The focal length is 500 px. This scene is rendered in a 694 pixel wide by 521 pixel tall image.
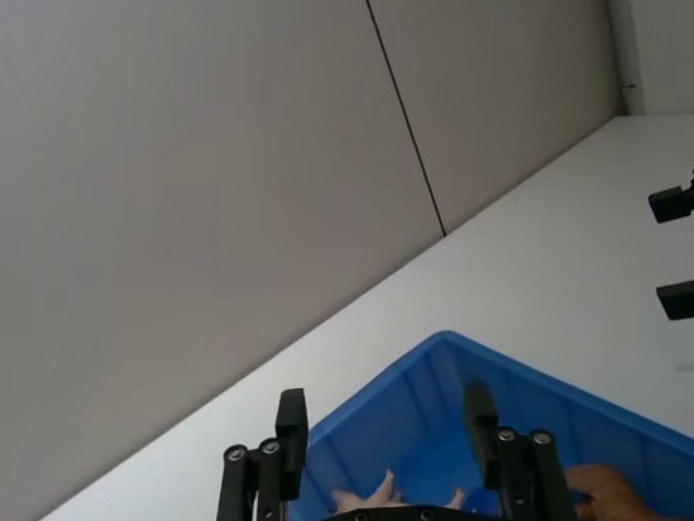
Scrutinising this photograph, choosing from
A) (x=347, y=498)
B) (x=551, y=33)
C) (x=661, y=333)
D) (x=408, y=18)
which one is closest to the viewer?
(x=347, y=498)

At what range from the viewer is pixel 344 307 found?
642 millimetres

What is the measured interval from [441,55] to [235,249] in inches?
14.46

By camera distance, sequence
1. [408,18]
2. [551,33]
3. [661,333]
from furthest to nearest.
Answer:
[551,33] → [408,18] → [661,333]

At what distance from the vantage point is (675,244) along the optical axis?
0.507m

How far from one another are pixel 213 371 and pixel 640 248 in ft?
1.593

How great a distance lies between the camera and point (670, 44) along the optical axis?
0.716 metres

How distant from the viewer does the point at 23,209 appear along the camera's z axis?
1.455 feet

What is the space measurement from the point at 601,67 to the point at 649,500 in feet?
2.385

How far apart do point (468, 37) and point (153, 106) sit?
421mm

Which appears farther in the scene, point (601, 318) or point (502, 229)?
point (502, 229)

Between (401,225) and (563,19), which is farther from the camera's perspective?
(563,19)

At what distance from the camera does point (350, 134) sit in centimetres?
59.7

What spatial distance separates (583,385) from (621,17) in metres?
0.645

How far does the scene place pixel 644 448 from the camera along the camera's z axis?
0.897ft

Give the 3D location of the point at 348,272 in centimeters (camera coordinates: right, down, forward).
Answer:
(0.2, 1.5, 63.6)

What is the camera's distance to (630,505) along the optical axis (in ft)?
0.900

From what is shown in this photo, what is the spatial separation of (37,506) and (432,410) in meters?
0.400

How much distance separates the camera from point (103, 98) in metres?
0.457

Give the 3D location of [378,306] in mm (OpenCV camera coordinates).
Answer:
(39, 55, 608)

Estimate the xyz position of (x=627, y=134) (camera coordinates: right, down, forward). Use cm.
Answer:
(44.4, -19.9, 76.4)

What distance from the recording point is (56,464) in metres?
0.501

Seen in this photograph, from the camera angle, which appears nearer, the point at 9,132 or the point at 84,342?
the point at 9,132
